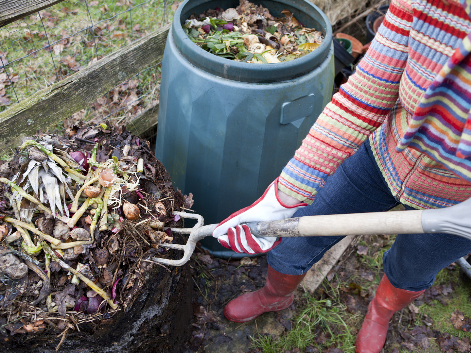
<question>How much length does the plant stem at column 78, row 276 have?</question>
<answer>~0.208 m</answer>
<question>Check whether the width of the white and red glove at column 253, row 214 is under 0.06 m.</question>
<answer>no</answer>
<question>Please compare the red rubber boot at column 265, row 297 and the white and red glove at column 253, row 214 and say which is nearer to the camera.</question>
<answer>the white and red glove</answer>
<question>Work out how far the zipper on sweater is from the camera's viewpoint.</question>
<answer>~0.979 m</answer>
